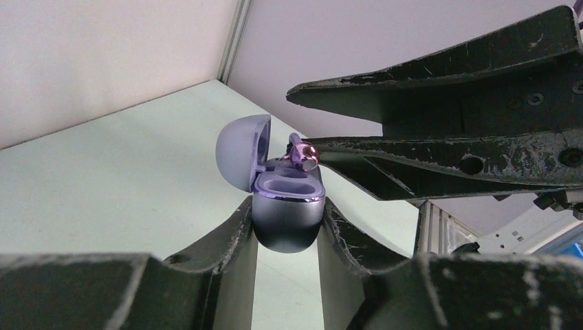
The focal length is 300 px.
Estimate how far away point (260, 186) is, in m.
0.116
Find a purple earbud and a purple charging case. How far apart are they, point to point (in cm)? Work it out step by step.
Purple earbud: pixel (302, 155), depth ≈ 13.3 cm
Purple charging case: pixel (288, 190), depth ≈ 11.4 cm
Offset across the image ≈ 1.6 cm
Depth offset = 13.3 - 11.4 = 1.9 cm
Distance = √(offset across the image² + depth offset²) = √(1.6² + 1.9²) = 2.5 cm
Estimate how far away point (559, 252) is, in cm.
75.0
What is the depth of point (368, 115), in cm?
17.4
